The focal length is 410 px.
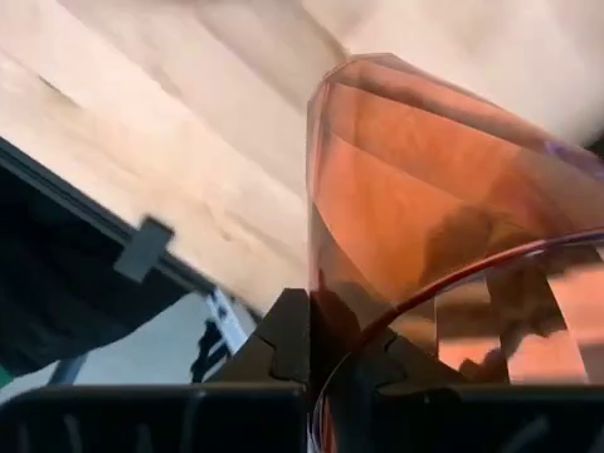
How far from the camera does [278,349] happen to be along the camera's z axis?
69mm

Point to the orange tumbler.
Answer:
[469, 238]

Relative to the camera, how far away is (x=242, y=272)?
0.325 m

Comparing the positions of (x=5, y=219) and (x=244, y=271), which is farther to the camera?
(x=5, y=219)

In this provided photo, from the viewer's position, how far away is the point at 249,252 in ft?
1.032

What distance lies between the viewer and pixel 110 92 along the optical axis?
0.820 feet

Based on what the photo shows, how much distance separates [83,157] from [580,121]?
12.88 inches

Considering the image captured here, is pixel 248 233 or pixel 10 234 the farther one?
pixel 10 234

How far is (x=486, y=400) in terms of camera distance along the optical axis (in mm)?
35

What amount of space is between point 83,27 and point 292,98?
0.130 meters

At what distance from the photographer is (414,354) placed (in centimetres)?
6.8

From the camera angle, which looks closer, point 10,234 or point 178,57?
point 178,57

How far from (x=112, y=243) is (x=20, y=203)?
31.9 centimetres

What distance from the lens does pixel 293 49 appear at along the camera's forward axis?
240 millimetres

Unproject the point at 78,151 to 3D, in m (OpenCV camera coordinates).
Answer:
(-0.153, -0.051, 0.270)

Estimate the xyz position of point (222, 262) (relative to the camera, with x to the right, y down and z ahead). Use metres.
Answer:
(-0.063, 0.028, 0.319)

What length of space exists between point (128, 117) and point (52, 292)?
39.2cm

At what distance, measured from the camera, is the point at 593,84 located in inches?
9.99
